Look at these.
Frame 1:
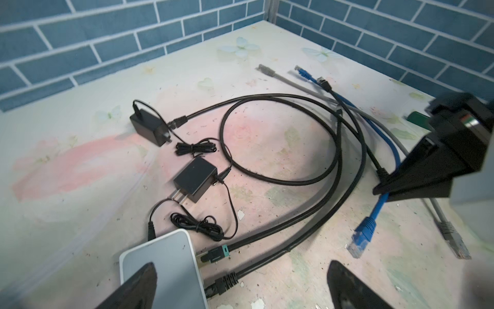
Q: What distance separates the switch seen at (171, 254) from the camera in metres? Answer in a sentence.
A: The switch seen at (171, 254) is at a depth of 0.182 meters.
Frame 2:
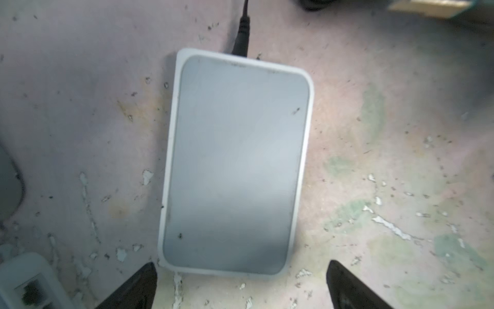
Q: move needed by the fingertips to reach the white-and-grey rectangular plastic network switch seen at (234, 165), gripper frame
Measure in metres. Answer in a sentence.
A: The arm brings its fingertips to the white-and-grey rectangular plastic network switch seen at (234, 165) by translating the gripper 0.002 meters left, 0.049 meters up and 0.020 meters forward.
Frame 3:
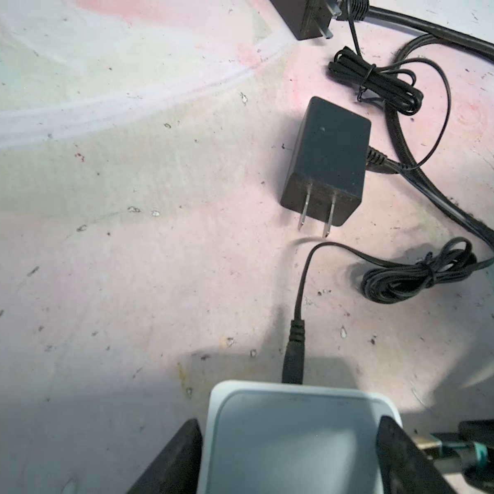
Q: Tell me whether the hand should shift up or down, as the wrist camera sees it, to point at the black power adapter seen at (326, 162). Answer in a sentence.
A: From the wrist cam's viewpoint, getting the tool on the black power adapter seen at (326, 162) means going up.
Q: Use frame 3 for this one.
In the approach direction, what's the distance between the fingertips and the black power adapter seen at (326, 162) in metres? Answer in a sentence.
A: The forward distance from the fingertips along the gripper's pointing direction to the black power adapter seen at (326, 162) is 0.073 meters.
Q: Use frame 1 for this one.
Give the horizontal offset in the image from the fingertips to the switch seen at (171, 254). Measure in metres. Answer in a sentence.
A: Laterally, the switch seen at (171, 254) lies away from the gripper tips by 0.071 meters left.
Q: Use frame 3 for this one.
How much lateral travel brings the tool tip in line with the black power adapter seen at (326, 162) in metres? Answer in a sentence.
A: Measured sideways from the fingers, the position of the black power adapter seen at (326, 162) is 0.020 meters right.
